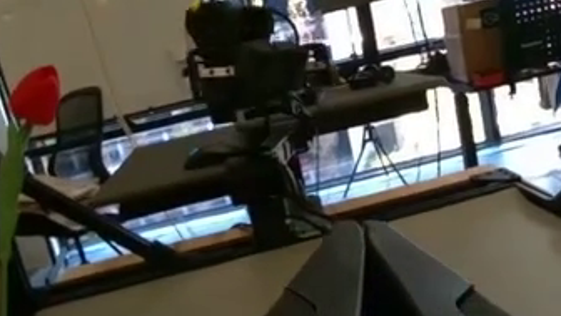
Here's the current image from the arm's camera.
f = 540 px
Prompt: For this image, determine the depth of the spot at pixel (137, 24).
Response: 10.4 feet

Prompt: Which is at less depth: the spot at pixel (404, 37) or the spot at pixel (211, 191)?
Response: the spot at pixel (211, 191)

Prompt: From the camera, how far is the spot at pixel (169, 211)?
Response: 3.9 feet

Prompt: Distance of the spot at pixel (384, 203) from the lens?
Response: 2.7 feet

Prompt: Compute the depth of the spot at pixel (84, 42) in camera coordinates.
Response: 10.2 feet

